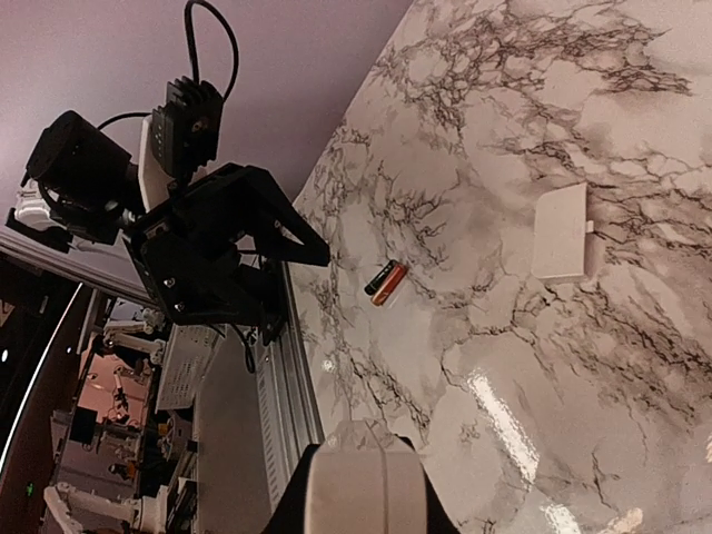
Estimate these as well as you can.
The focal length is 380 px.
What is the depth value of pixel (516, 48) in centimeters? 28.0 centimeters
What is the depth value of pixel (308, 52) in centimeters? 61.4 centimeters
What is the depth value of pixel (433, 141) in centimeters? 35.4 centimeters
What is the depth value of pixel (632, 456) in centimeters? 12.0 centimeters
What is the depth value of pixel (284, 483) in centimeters? 7.1 centimeters
What is the depth value of pixel (300, 157) in centimeters? 70.8 centimeters
Is pixel (610, 419) less than 30 centimeters out from the lens? Answer yes or no. yes
